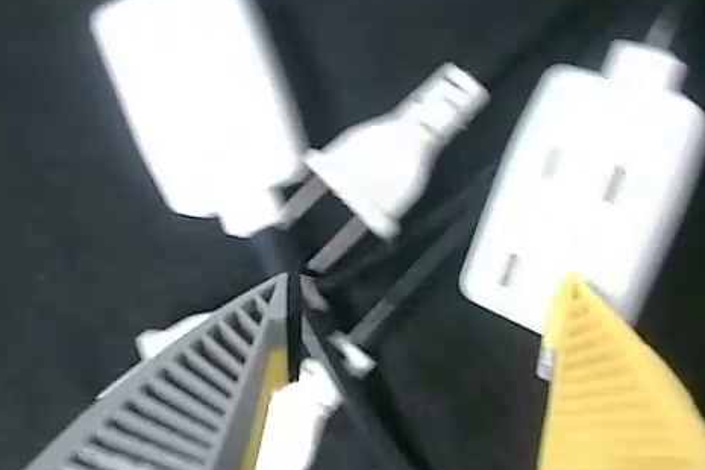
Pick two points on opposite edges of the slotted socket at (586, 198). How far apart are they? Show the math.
True size ~ 6.0 cm
Opposite edges: (531, 329), (651, 49)
Size in the image = sqrt((651 - 531)**2 + (329 - 49)**2) = 305 px
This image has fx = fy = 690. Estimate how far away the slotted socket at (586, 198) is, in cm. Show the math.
Depth = focal length * true size / size in the image = 690 * 6.0 / 305 = 13.6 cm
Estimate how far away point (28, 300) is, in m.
0.168
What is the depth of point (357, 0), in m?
0.157
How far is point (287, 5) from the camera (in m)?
0.160
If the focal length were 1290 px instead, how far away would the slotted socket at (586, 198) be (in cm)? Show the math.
Depth = focal length * true size / size in the image = 1290 * 6.0 / 305 = 25.4 cm
